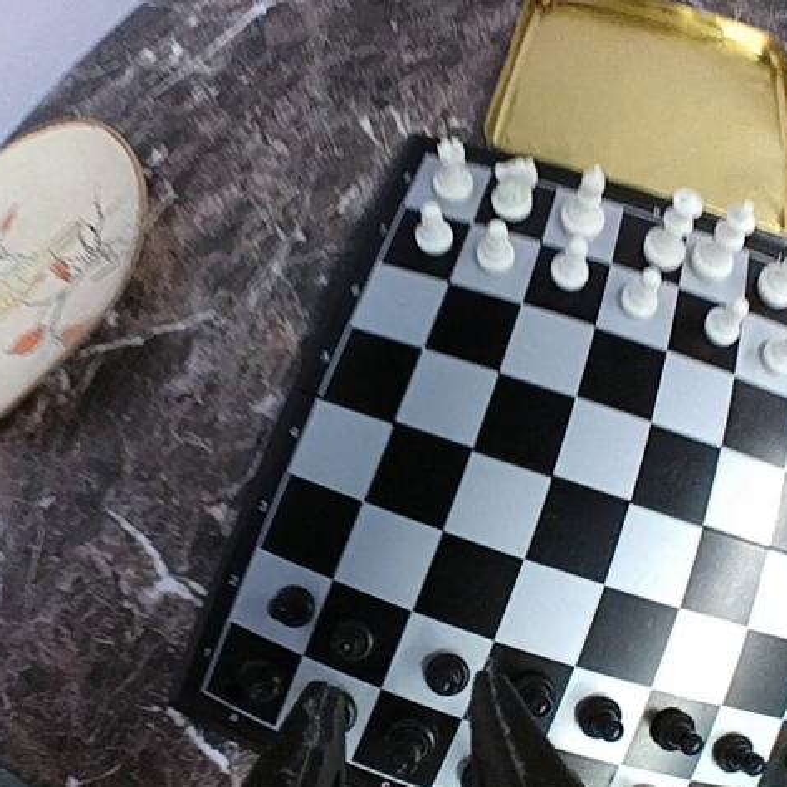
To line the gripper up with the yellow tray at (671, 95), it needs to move 6.1 in to the right.
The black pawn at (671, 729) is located 5.3 in from the end effector's fingertips.
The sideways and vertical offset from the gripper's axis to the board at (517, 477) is 1.7 in to the right and 0.9 in down.
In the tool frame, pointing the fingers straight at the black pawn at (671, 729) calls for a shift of 3.8 in to the right and 3.4 in down.
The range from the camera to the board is 8.1 in.
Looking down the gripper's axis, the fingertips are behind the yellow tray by 10.1 in.
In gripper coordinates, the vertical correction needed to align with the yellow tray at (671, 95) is 5.4 in up.
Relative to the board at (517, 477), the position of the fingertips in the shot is lower.
